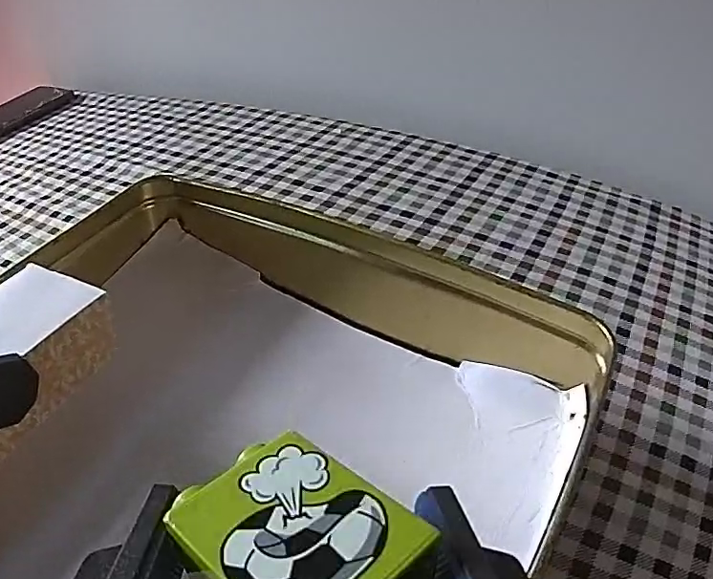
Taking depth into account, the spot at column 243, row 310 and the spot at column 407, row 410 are 0.078 m apart.
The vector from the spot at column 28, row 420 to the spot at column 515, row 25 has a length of 0.339 m.
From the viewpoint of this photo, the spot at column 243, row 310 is 0.231 m away.
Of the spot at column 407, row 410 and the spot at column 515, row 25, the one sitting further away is the spot at column 515, row 25.
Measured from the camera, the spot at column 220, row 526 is 0.088 m away.
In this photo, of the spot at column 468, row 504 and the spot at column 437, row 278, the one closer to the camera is the spot at column 468, row 504.
